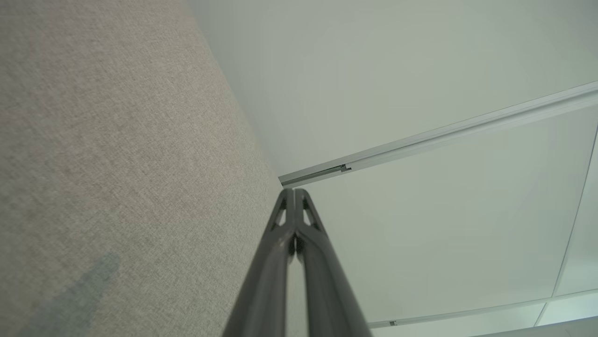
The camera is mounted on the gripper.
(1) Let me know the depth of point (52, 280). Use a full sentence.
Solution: From the lens, point (52, 280) is about 10.7 cm away.
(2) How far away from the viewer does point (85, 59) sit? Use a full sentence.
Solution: Along the camera's viewing axis, point (85, 59) is 15.3 cm out.
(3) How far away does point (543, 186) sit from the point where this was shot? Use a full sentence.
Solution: From the viewpoint of this photo, point (543, 186) is 77.1 cm away.
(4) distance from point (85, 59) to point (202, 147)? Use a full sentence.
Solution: Point (85, 59) and point (202, 147) are 11.7 cm apart.
